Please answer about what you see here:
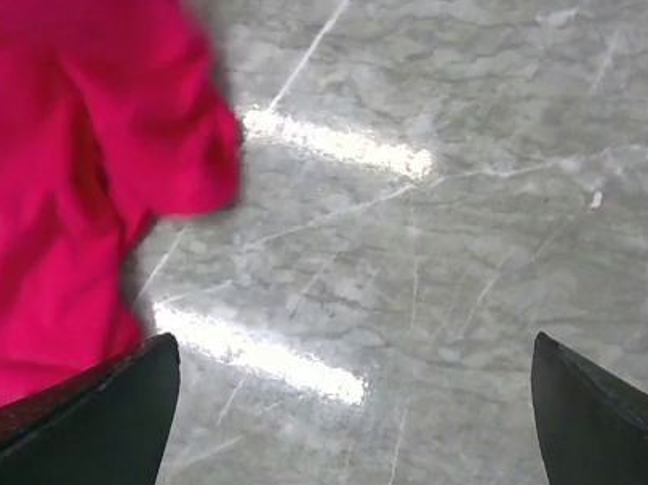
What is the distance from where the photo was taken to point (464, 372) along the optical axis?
0.29 meters

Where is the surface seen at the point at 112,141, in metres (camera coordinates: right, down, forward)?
(-0.108, -0.051, 0.335)

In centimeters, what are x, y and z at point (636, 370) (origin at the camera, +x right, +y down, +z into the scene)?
(13.5, 5.5, 26.0)

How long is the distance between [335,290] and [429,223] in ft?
0.19

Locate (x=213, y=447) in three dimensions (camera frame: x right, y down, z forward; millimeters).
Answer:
(-58, 108, 330)

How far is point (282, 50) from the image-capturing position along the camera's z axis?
32.6 cm

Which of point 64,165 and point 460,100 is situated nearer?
point 460,100

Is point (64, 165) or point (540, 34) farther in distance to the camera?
point (64, 165)

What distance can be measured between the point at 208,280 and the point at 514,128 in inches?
6.75

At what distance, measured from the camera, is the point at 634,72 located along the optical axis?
26.6 cm

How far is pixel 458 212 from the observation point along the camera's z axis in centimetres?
29.1

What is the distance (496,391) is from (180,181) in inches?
7.43

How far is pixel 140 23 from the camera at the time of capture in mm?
328

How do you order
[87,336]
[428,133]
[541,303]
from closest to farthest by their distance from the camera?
[541,303] → [428,133] → [87,336]

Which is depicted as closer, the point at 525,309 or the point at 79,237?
the point at 525,309

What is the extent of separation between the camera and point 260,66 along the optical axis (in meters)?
0.33

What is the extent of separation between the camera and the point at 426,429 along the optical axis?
29.1 cm

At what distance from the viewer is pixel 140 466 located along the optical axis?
0.413 ft

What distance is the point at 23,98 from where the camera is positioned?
0.34m

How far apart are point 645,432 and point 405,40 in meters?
0.25

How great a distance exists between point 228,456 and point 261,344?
0.204 feet

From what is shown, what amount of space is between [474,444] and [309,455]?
83mm

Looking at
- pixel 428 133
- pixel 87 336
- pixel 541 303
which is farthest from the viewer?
pixel 87 336
